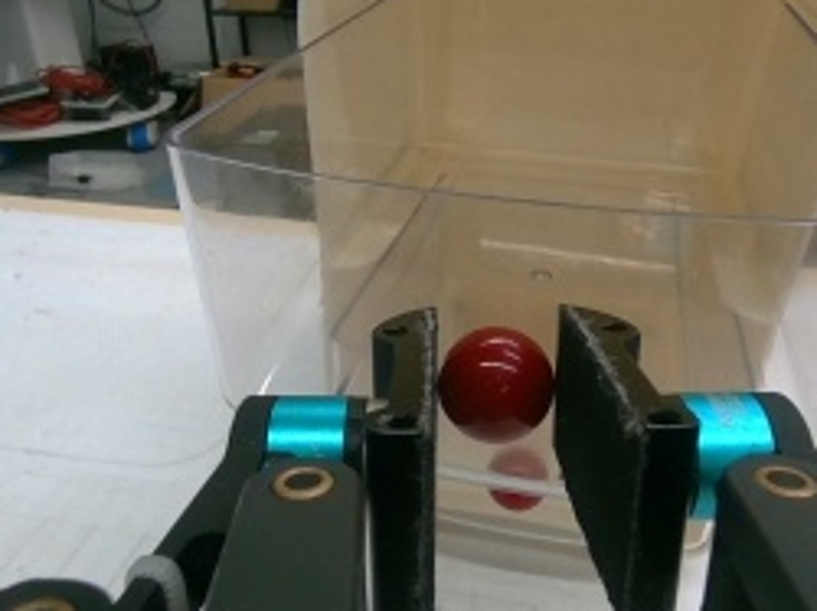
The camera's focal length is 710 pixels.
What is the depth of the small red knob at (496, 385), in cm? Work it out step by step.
Physical span ≈ 1.8 cm
Edge pixels: (496, 328), (496, 442)
Span in the image = 442 − 328 = 114 px
Distance from the camera = focal length × physical span / span in the image = 710 × 1.8 / 114 = 11.2 cm
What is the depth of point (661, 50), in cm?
28.8
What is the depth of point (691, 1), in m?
0.276
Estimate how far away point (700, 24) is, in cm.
27.9
